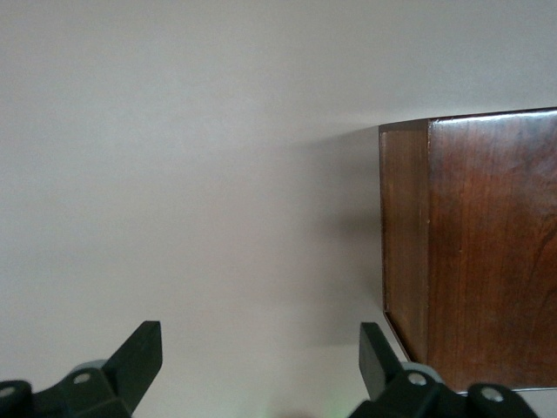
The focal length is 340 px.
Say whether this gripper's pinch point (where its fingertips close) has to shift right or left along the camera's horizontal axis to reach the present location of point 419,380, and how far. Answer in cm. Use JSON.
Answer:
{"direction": "right", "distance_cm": 5.4}

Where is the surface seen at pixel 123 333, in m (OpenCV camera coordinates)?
(-0.311, 0.236, 0.658)

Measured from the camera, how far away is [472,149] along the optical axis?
360 millimetres

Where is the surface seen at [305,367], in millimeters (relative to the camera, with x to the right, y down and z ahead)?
(47, 306, 663)

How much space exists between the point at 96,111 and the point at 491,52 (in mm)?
658

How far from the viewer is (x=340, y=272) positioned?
2.028ft

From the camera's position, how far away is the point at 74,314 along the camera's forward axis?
653 millimetres

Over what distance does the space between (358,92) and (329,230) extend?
237 millimetres

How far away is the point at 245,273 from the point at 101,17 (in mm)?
490

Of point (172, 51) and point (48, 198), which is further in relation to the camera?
point (48, 198)

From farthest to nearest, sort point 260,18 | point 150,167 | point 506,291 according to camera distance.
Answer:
point 150,167 > point 260,18 > point 506,291

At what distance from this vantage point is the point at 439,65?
1.772ft

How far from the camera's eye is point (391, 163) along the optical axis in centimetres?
51.0

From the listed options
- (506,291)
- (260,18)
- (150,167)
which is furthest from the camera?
(150,167)

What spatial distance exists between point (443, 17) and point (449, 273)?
1.331ft

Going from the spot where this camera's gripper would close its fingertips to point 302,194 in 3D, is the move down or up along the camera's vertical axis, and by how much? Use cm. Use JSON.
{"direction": "up", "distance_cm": 9.4}

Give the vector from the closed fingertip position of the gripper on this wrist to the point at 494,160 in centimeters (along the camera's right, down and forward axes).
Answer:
(24.1, -11.9, 19.7)

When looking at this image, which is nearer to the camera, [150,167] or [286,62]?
[286,62]

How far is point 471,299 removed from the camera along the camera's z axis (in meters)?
0.395

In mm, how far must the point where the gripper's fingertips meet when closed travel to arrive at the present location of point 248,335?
521

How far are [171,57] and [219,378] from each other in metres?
0.602

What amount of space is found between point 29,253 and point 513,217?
781mm

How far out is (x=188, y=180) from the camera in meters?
0.592

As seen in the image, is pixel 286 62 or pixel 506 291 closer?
pixel 506 291

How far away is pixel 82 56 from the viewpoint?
1.815 feet

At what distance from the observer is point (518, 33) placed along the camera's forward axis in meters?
0.527

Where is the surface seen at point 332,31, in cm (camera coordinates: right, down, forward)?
(8.2, -28.9, 53.5)
